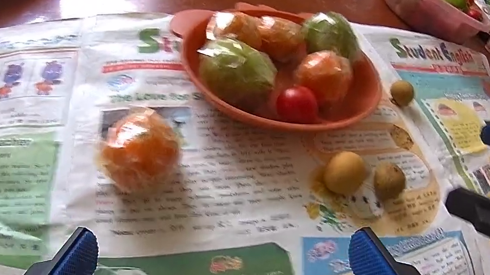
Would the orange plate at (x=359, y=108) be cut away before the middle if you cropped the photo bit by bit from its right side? yes
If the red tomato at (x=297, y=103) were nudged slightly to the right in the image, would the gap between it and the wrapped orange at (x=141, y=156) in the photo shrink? no
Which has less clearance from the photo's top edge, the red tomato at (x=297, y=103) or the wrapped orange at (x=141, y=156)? the red tomato
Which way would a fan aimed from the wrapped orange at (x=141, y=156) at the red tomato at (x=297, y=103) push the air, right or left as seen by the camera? right
